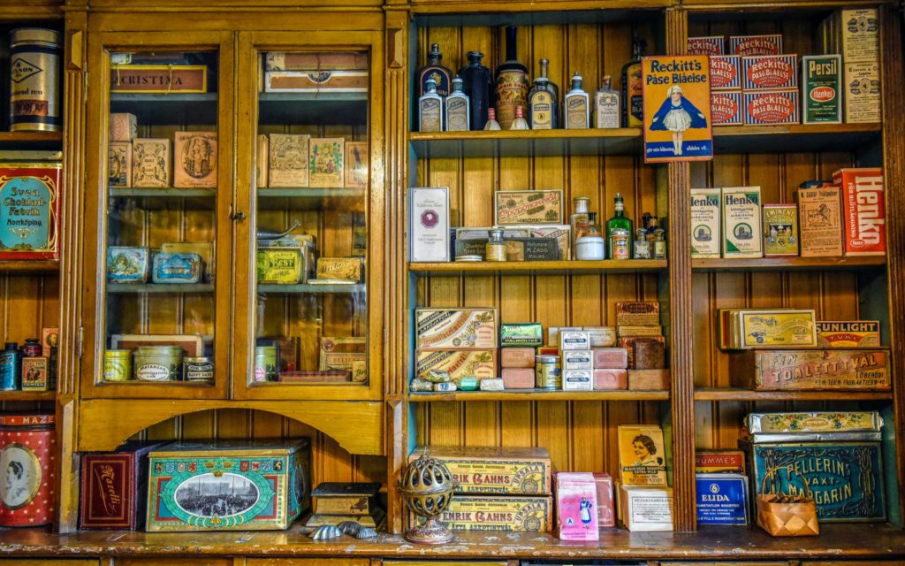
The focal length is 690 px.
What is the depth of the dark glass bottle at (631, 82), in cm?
243.8
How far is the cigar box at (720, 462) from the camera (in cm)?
240.8
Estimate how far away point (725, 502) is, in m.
2.355
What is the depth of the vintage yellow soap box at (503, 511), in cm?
230.1
